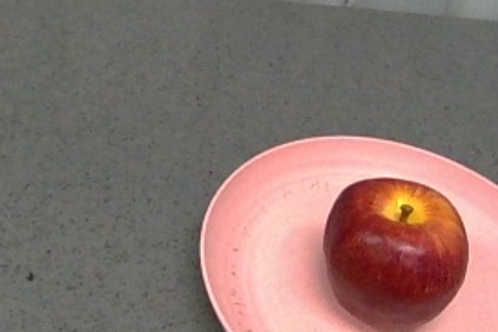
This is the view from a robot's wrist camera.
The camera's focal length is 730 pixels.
Q1. width of the apple in cm? Just the number.
A1. 7.5

Q2. In this picture, how far from the camera is the apple in cm? Just the number.
A2. 38.8

